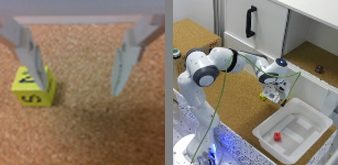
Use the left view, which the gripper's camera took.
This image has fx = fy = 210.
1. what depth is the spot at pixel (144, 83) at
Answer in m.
About 0.239 m from the camera.
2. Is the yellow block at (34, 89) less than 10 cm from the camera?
No.
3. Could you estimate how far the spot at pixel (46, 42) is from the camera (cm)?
Depth: 30.9 cm.
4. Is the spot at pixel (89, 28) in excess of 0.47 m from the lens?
No.
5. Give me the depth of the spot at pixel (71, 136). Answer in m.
I'd estimate 0.213 m.
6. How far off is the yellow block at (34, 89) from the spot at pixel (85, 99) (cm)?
Somewhere around 5.9 cm.
